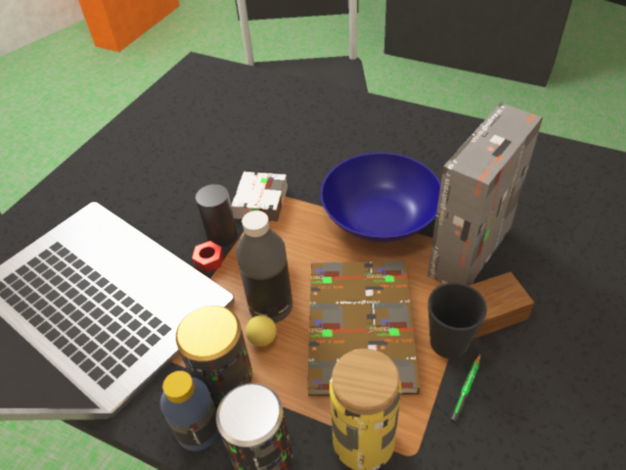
Is the nut at pixel (206, 252) nearer to the camera than the box at pixel (481, 194), or the other way round? -> The box.
Range to the ball at pixel (260, 331)? I need it in millimetres. -> 730 millimeters.
What's the distance to the pencil at pixel (465, 391) from the camera position? I need it in millimetres. -> 691 millimeters.
Could you work out the distance between the ball at pixel (260, 331) and the spot at (269, 371)? I need it in millimetres. -> 53 millimeters.
